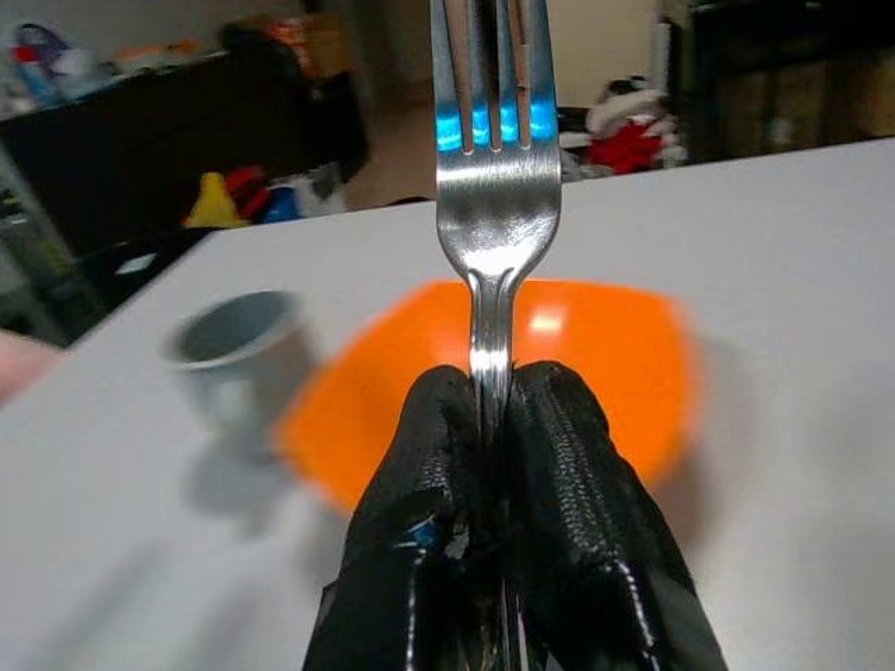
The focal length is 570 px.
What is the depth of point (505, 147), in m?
0.116
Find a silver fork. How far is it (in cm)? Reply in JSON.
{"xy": [498, 188], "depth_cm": 11.5}
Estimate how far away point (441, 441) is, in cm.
7.2
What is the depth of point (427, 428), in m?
0.075
